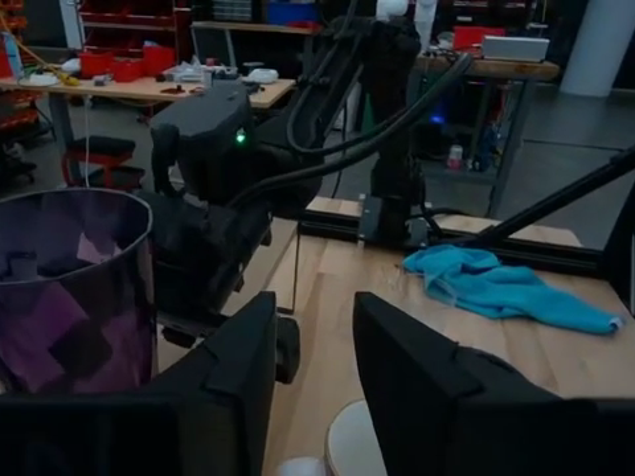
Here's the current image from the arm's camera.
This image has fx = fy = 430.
As far as I can tell, the point at (593, 95) is five thousand six hundred forty-four millimetres from the camera.
From where the picture was taken, the point at (396, 327) is about eighty-five millimetres away.
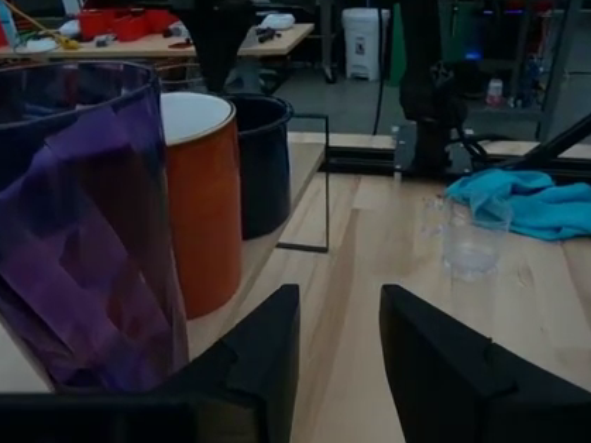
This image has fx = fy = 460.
As far as I can tell, the point at (120, 40) is two thousand six hundred four millimetres from the camera.
From where the picture was taken, the point at (305, 267) is about five hundred eighty-four millimetres away.
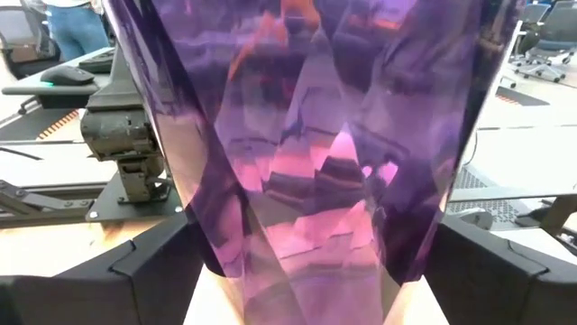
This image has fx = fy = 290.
As far as I can tell, the point at (255, 227) is seventy-five millimetres from the camera.
From where the picture was taken, the point at (73, 295) is about forty-five millimetres away.
